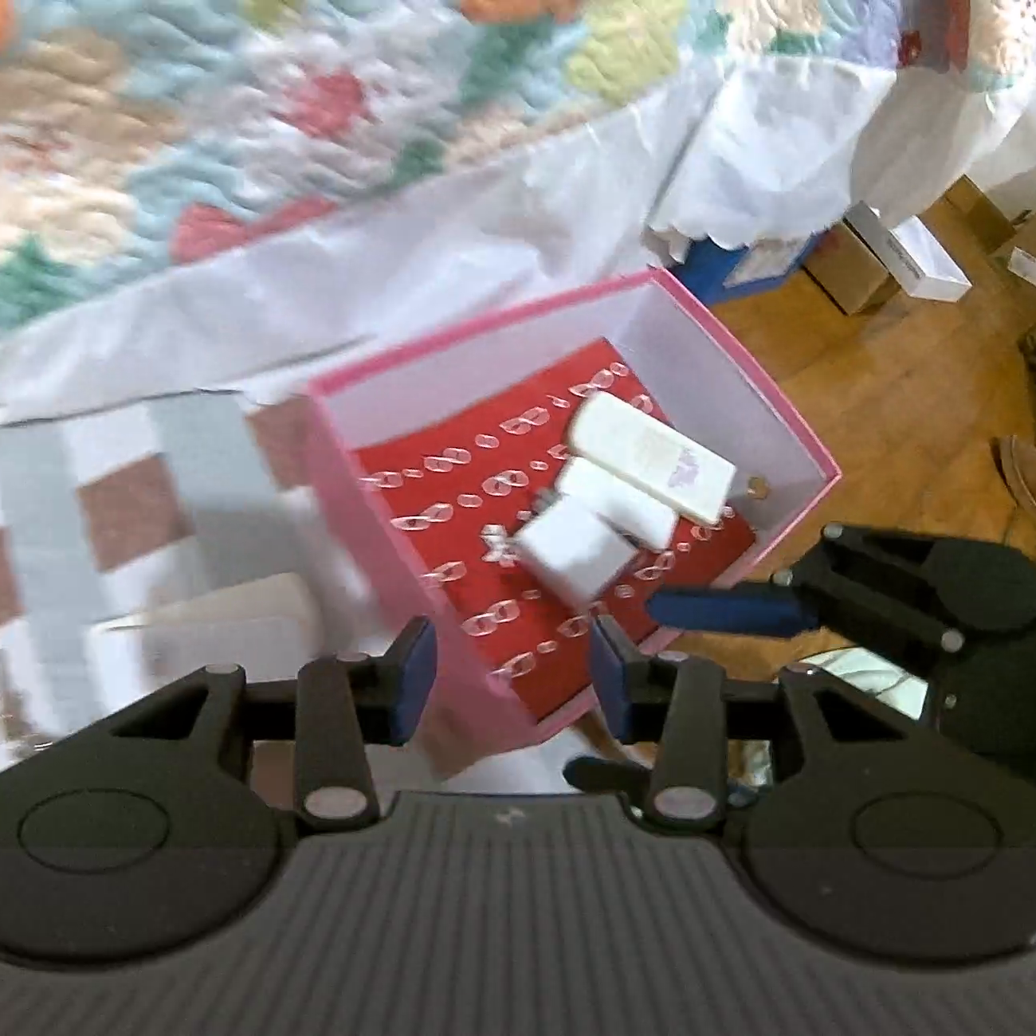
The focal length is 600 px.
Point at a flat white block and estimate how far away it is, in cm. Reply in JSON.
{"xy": [619, 497], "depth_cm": 40.2}
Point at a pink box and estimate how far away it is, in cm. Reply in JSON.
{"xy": [371, 510], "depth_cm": 26.7}
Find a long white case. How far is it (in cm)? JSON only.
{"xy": [647, 458], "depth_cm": 41.1}
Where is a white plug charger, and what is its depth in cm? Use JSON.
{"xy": [574, 553], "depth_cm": 35.4}
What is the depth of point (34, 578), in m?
0.29
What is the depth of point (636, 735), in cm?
10.2
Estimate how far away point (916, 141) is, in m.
0.43
